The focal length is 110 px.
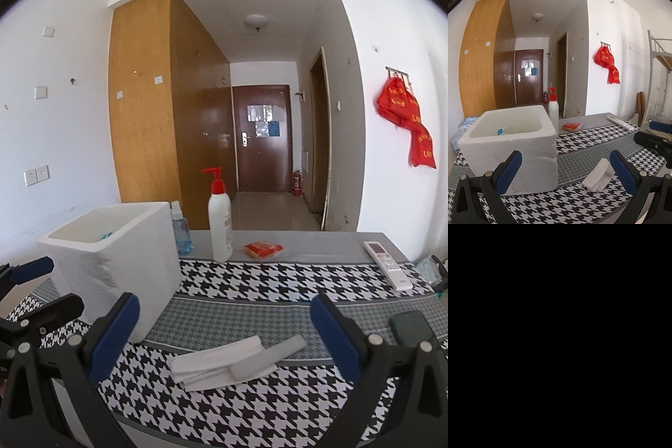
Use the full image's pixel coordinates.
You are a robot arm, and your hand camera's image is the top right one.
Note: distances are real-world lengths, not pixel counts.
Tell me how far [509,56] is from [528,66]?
51.05 inches

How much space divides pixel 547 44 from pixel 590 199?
4198mm

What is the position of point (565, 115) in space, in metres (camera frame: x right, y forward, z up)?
(0.132, 2.363, -0.067)

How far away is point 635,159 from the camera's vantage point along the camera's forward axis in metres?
0.27

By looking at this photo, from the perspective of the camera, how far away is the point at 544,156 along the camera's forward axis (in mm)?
159

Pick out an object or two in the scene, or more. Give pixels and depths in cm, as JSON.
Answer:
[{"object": "white foam box", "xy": [510, 148], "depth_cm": 13.6}, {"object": "orange-red packet", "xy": [571, 126], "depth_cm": 47.9}]

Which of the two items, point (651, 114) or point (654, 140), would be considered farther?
point (651, 114)

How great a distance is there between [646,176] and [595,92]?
1558 mm

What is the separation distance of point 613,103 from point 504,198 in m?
1.90

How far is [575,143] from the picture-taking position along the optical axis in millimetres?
389

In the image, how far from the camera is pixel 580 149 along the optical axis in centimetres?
35.7

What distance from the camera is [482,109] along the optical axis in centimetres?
116.4

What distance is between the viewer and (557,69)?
266.7 centimetres

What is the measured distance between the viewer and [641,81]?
1.80 m

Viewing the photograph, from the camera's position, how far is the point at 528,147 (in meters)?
0.14

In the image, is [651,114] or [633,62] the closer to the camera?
[651,114]

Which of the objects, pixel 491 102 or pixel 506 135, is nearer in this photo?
pixel 506 135

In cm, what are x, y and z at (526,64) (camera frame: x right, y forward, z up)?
(-120.4, 335.1, 170.6)
